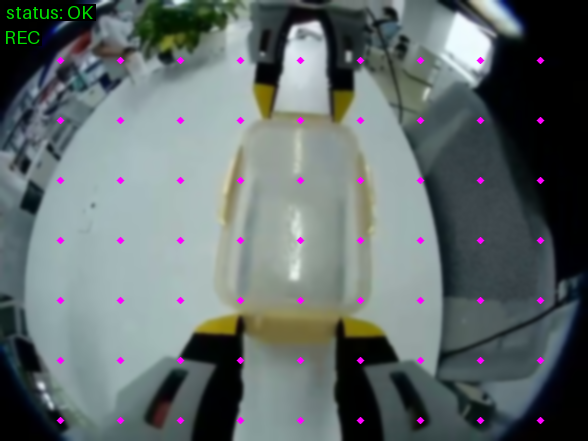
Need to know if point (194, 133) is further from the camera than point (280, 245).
Yes
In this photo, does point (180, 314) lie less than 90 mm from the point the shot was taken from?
No
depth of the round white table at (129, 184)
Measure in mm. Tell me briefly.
Looks like 241 mm.
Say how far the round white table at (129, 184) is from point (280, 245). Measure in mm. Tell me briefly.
Roughly 290 mm.
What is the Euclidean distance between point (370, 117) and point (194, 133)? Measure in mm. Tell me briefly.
Roughly 322 mm.
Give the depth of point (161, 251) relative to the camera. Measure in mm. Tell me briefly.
Approximately 203 mm.
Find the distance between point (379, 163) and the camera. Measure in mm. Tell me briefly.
Around 260 mm.
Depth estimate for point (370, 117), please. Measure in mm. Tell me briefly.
Roughly 305 mm.
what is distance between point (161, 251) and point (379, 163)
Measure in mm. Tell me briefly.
Approximately 326 mm.
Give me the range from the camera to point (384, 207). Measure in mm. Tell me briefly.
The camera is 232 mm from point (384, 207).
